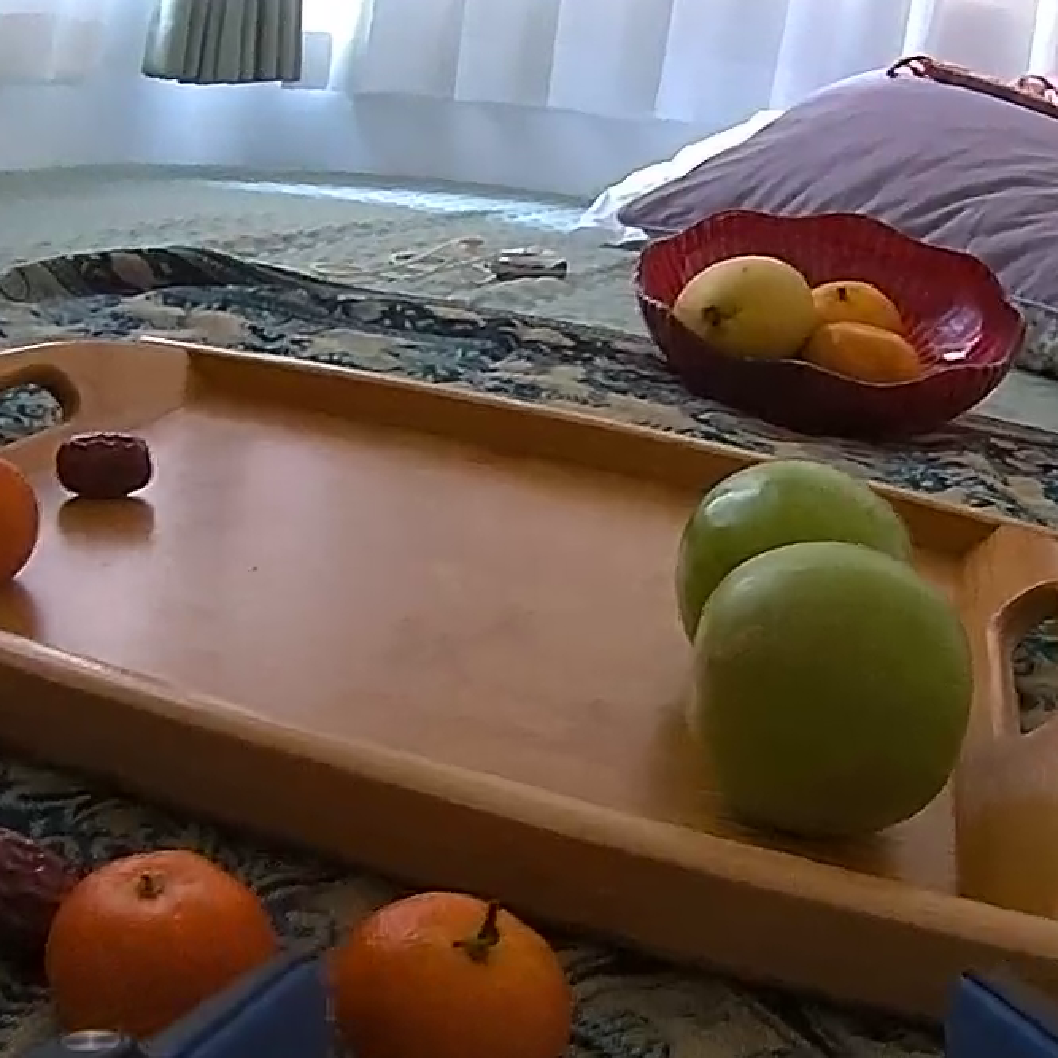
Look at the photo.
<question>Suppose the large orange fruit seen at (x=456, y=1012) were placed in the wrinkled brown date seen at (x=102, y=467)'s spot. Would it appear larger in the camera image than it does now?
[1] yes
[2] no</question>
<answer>[2]</answer>
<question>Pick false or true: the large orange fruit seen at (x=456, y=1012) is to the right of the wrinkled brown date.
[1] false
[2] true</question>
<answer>[2]</answer>
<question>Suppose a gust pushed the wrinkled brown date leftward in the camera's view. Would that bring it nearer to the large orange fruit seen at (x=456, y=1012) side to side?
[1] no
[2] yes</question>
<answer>[1]</answer>
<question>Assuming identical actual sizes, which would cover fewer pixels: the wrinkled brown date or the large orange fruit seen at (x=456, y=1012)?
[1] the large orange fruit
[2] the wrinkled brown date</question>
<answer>[2]</answer>
